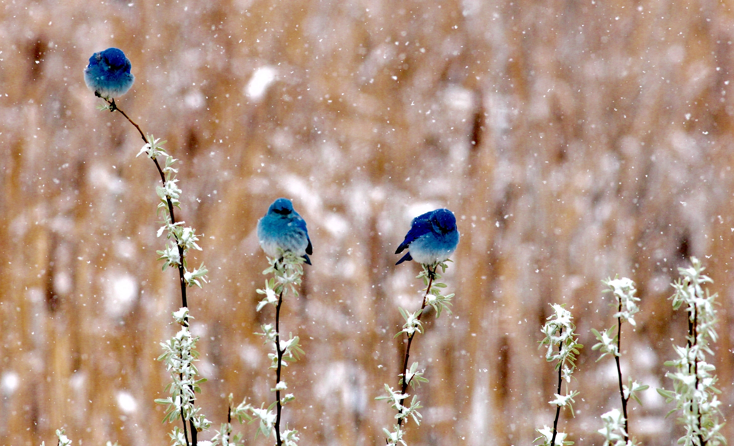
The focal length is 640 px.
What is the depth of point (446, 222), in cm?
125.6
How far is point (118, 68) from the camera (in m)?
1.300
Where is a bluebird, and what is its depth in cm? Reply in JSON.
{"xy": [284, 231], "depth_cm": 108.9}
